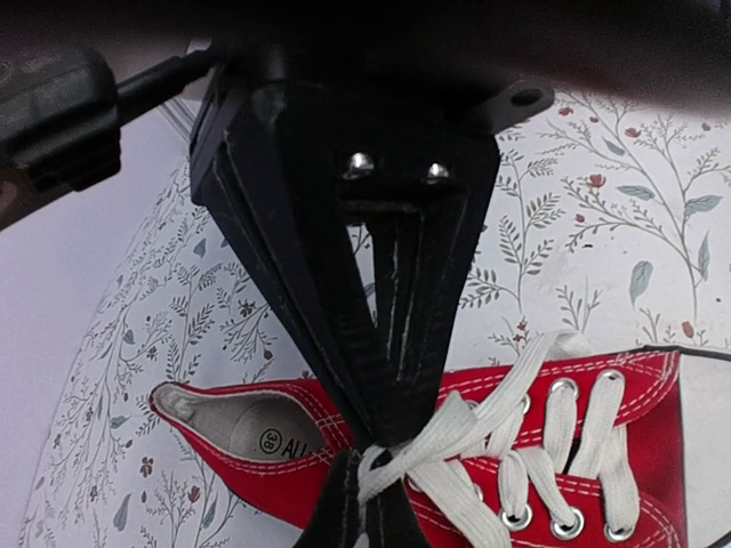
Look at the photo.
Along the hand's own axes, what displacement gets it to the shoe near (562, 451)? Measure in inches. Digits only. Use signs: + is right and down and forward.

(+2.3, +0.1, +0.1)

